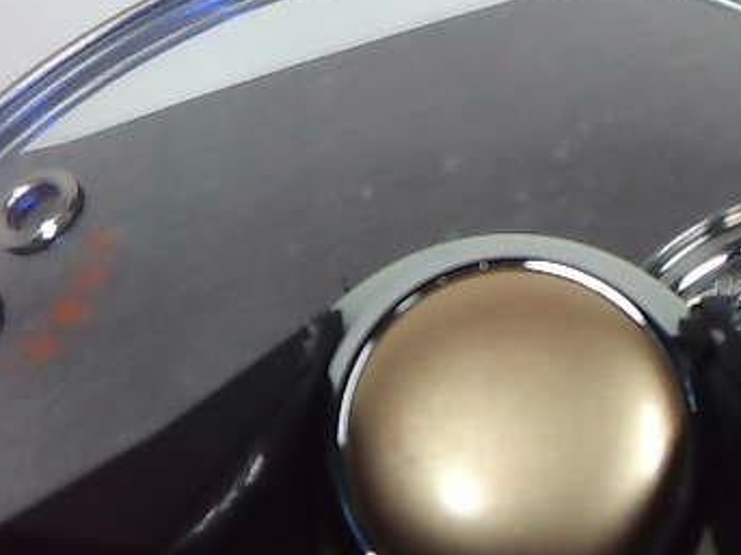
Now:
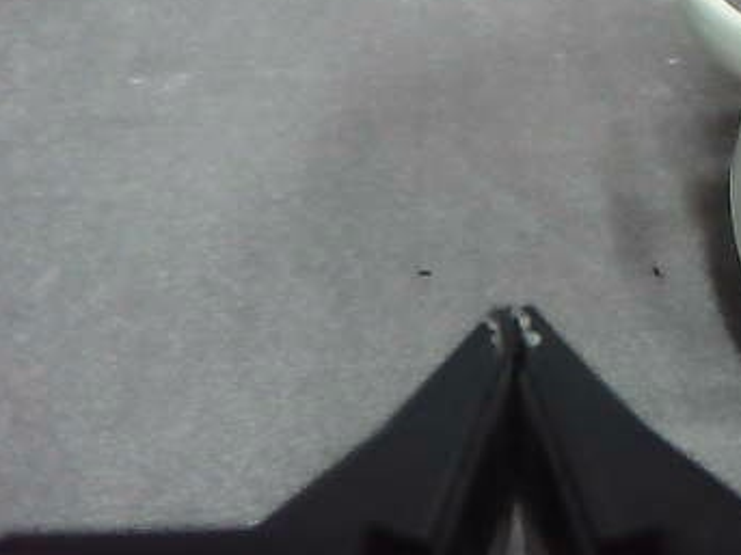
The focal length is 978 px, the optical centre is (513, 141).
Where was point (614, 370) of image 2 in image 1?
out of view
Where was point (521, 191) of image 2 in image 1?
out of view
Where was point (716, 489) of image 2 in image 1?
on the gripper
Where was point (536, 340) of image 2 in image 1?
on the gripper
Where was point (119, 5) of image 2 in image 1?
hidden
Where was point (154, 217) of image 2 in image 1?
out of view
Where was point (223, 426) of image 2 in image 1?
out of view
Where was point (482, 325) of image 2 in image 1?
on the gripper
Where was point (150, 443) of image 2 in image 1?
out of view
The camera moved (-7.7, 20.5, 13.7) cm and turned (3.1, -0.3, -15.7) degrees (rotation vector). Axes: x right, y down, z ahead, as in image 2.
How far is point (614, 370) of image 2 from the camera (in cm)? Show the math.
Same point in image 1: out of view, so can't triangulate
Estimated depth ≈ 27.2 cm
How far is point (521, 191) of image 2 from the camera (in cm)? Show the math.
Same point in image 1: out of view, so can't triangulate
Estimated depth ≈ 33.5 cm
